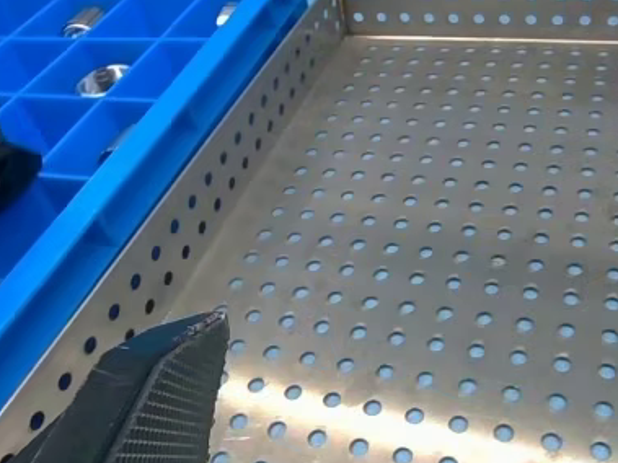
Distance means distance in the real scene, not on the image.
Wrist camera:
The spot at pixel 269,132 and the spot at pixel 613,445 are 24cm apart.
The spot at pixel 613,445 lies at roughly 21cm from the camera.
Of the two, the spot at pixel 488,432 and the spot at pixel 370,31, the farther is the spot at pixel 370,31.
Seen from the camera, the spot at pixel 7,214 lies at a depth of 31cm.
